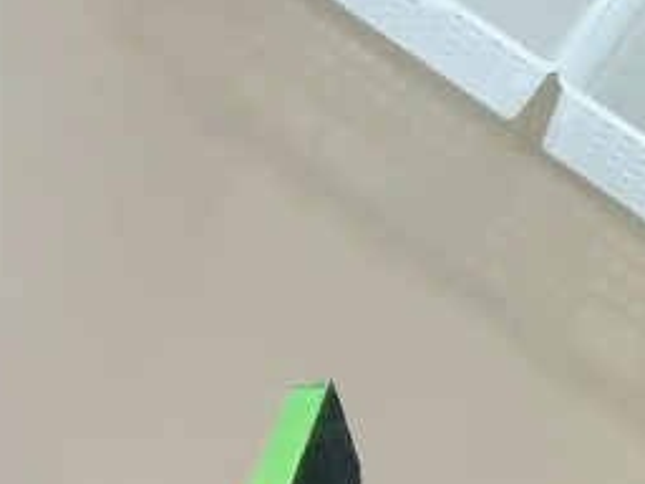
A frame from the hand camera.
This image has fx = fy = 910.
Let me check the distance from the spot at pixel (618, 432) to the spot at pixel (102, 11).
A. 35.9 cm B. 76.9 cm C. 16.8 cm D. 164.5 cm
A.
For the spot at pixel (102, 11) and the spot at pixel (618, 432), which is farther from the camera?
A. the spot at pixel (102, 11) B. the spot at pixel (618, 432)
A.
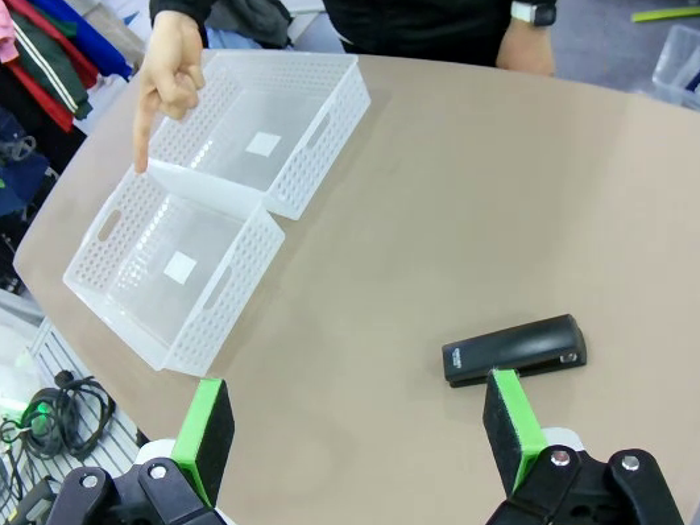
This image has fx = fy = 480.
Let me check the distance from the stapler seen at (516, 347) to the spot at pixel (433, 114).
A. 55.9 cm B. 31.6 cm
B.
For the spot at pixel (433, 114) and the stapler seen at (516, 347), which is farther from the camera?
A. the stapler seen at (516, 347) B. the spot at pixel (433, 114)
B.
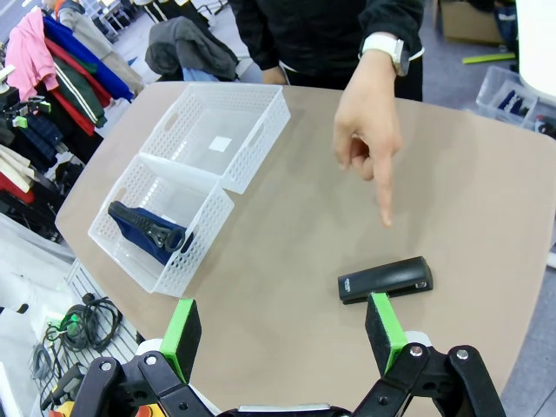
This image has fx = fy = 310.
Let me check the distance from the spot at pixel (8, 188) to the black stapler seen at (387, 278).
A. 138.3 cm B. 210.5 cm C. 90.9 cm
B.
For the black stapler seen at (387, 278) and the spot at pixel (38, 164), which is farther from the camera?
A. the spot at pixel (38, 164) B. the black stapler seen at (387, 278)
A.
